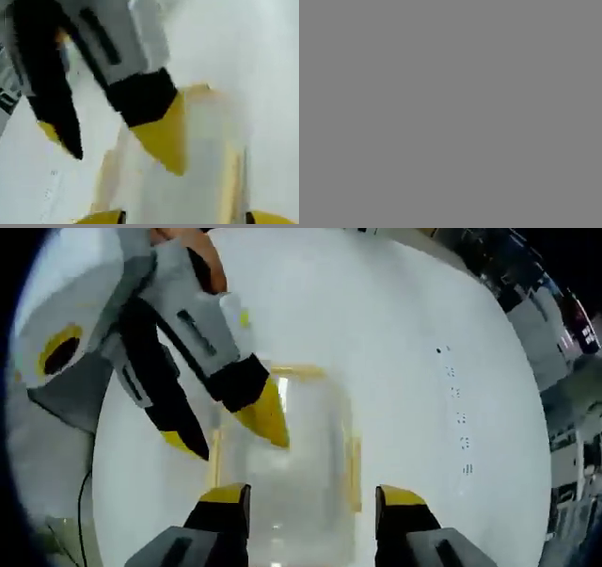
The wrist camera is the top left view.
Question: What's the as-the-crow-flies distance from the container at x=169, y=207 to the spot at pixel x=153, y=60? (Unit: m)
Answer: 0.177

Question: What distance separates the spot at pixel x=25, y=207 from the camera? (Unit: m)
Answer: 0.367

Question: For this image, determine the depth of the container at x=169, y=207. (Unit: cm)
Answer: 20.9

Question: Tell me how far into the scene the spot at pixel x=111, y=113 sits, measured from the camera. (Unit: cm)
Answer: 35.8

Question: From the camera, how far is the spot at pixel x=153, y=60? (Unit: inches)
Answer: 3.2

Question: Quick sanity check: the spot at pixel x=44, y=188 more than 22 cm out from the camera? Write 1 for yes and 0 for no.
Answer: 1

